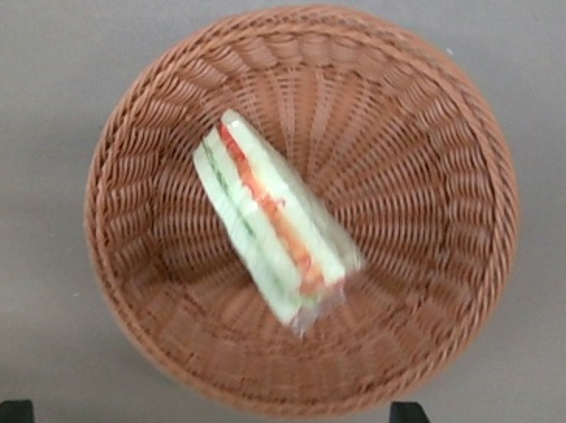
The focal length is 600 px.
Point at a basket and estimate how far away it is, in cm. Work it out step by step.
Position in the image: (445, 132)
Endpoints: (84, 211), (517, 211)
Size in pixels = 517 - 84 = 433 px
Real size ~ 28.9 cm
Depth = focal length * real size / size in pixels = 600 * 28.9 / 433 = 40.0 cm
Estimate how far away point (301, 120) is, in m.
0.423
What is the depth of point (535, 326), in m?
0.478
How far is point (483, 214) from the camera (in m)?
0.408
